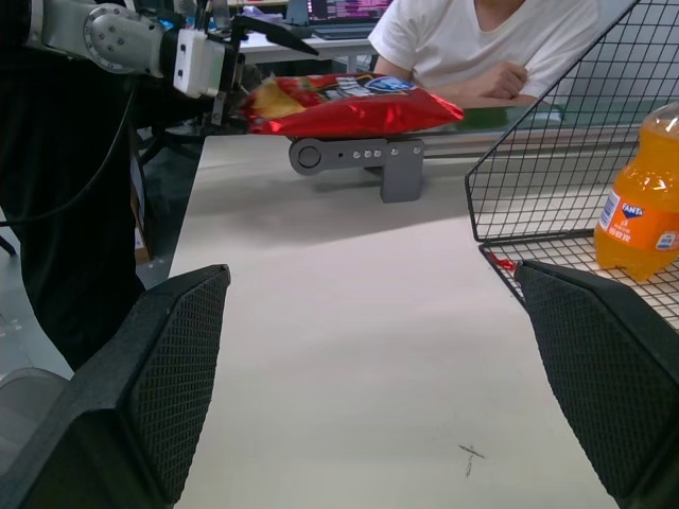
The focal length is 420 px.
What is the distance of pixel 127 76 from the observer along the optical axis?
1.481 feet

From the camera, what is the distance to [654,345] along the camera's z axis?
62 millimetres

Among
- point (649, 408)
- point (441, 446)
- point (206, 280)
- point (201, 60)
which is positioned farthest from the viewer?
point (201, 60)

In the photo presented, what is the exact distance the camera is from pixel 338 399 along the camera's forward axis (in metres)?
0.253

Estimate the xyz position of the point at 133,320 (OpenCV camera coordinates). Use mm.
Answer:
(-34, 11, 69)

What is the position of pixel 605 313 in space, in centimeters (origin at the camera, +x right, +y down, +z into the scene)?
(4.5, 1.0, 7.0)

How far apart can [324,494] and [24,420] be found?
0.242m

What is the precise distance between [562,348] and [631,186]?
30.8 centimetres

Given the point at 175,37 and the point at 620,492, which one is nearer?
the point at 620,492

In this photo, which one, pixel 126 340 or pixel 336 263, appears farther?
pixel 336 263

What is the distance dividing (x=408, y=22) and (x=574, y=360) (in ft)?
3.328

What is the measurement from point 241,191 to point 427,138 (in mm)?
216

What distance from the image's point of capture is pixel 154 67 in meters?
0.385

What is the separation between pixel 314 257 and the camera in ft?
1.249

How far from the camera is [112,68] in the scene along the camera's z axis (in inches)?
15.18

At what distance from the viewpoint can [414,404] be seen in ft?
0.821

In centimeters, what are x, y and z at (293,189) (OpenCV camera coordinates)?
(-5.1, -7.5, 49.3)

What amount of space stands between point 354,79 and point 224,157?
0.214 metres

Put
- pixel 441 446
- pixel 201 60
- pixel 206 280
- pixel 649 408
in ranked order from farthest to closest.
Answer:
pixel 201 60, pixel 441 446, pixel 206 280, pixel 649 408

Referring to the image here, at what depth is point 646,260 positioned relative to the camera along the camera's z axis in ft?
1.088

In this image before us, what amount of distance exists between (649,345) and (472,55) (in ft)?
3.344

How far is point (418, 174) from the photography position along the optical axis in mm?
453

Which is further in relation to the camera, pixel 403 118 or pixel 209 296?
pixel 403 118
